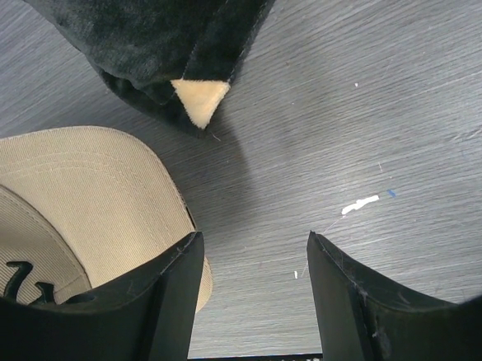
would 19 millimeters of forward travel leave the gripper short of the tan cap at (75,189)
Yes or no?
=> Yes.
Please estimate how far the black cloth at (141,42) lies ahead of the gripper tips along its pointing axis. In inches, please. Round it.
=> 5
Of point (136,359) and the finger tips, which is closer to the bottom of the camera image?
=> Point (136,359).
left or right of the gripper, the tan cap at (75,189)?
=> left
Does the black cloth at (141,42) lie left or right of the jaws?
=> left
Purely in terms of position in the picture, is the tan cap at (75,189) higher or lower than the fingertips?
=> Higher.
